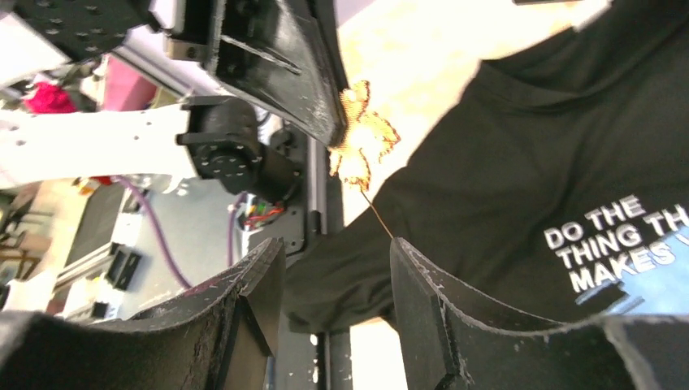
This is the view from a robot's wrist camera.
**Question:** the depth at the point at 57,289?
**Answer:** 80.5 centimetres

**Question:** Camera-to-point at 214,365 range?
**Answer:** 7.0 centimetres

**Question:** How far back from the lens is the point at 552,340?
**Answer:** 4.1 centimetres

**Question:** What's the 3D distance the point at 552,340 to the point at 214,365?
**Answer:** 6.1 centimetres

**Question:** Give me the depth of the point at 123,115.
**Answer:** 35.7 centimetres

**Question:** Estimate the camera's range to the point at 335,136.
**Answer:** 15.9 centimetres

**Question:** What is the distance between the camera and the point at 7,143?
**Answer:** 32.5 centimetres

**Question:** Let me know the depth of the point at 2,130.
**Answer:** 32.8 centimetres

